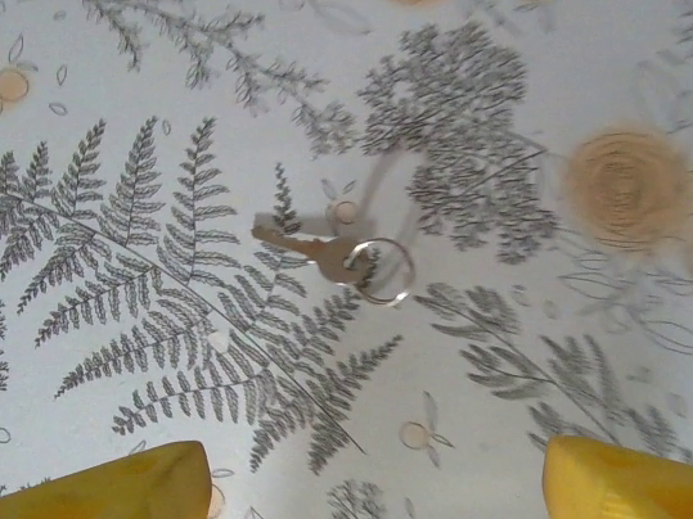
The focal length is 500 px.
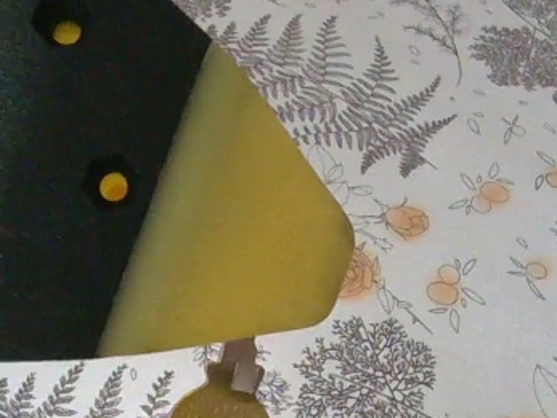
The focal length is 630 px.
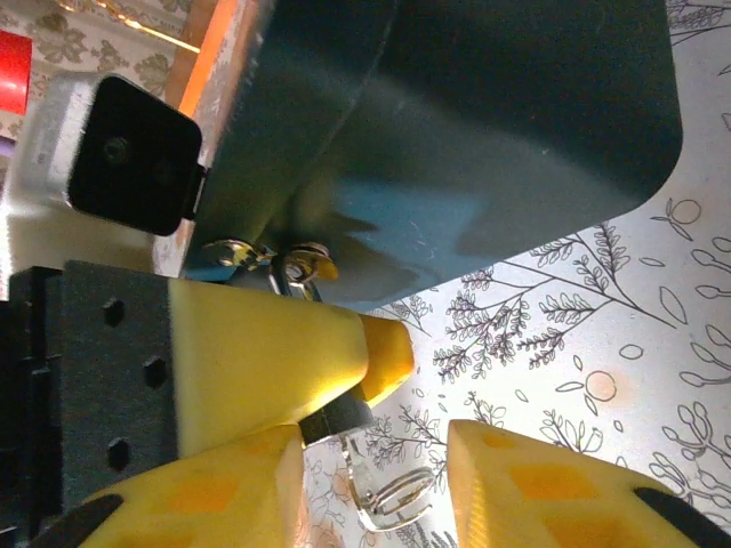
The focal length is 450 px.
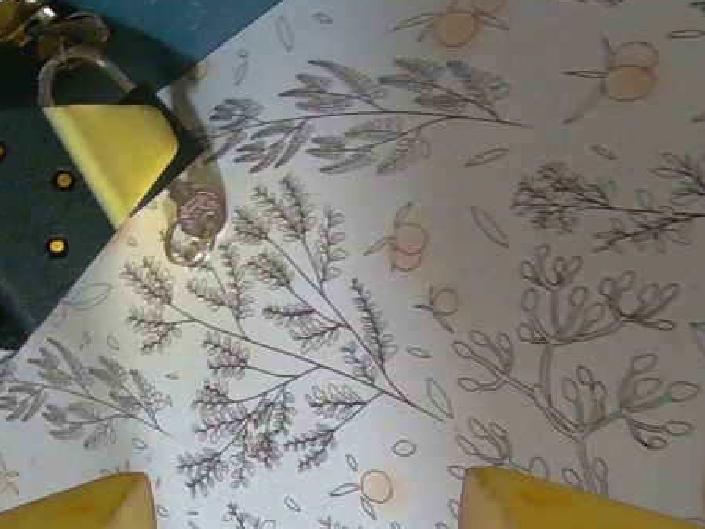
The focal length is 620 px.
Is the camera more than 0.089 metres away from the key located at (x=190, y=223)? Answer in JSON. {"answer": true}
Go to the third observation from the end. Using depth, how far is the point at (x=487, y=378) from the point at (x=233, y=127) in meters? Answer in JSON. {"answer_m": 0.212}
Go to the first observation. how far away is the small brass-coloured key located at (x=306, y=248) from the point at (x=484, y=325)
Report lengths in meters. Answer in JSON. {"answer_m": 0.061}
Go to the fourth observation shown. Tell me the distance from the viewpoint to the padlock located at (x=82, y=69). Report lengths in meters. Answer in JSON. {"answer_m": 0.177}
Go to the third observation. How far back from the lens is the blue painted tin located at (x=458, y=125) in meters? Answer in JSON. {"answer_m": 0.071}
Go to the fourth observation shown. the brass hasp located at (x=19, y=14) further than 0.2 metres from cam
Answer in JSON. {"answer": false}
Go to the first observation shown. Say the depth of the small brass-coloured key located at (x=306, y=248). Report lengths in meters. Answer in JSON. {"answer_m": 0.162}
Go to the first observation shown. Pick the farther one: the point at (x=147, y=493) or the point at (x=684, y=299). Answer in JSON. {"answer": "point at (x=684, y=299)"}
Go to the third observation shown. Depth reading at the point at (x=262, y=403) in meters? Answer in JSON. {"answer_m": 0.083}
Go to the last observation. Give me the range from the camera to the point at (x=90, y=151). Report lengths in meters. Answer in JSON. {"answer_m": 0.153}
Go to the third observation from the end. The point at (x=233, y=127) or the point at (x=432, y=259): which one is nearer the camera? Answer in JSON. {"answer": "point at (x=233, y=127)"}
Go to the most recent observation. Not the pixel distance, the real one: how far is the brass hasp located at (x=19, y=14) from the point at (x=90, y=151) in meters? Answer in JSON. {"answer_m": 0.039}
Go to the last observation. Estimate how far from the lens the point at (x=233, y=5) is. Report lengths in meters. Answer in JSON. {"answer_m": 0.188}
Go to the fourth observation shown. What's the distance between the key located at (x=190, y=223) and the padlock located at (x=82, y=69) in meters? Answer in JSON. {"answer_m": 0.059}
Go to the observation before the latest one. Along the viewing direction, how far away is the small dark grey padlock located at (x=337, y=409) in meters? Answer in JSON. {"answer_m": 0.100}
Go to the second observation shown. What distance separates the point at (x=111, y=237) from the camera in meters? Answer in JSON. {"answer_m": 0.069}
